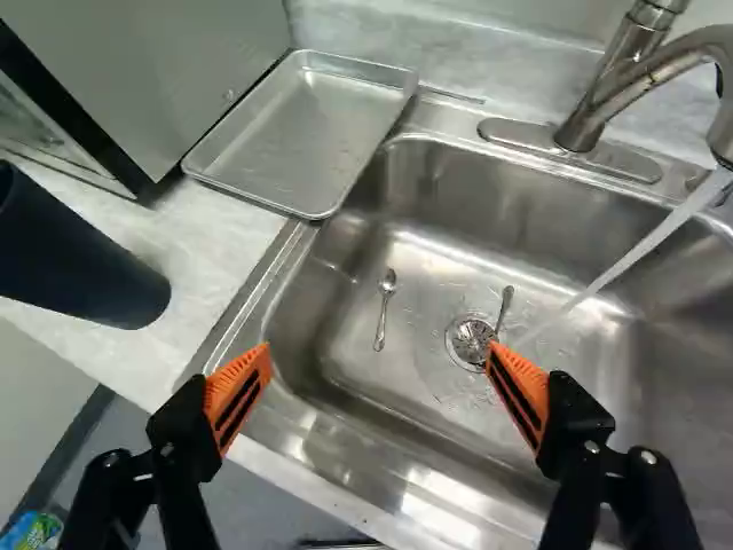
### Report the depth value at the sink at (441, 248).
553 millimeters.

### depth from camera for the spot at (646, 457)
98 millimeters.

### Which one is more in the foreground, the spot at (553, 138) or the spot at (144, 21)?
The spot at (144, 21).

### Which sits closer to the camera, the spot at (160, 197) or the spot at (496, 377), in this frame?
The spot at (496, 377).

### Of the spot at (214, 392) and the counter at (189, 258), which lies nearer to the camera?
The spot at (214, 392).

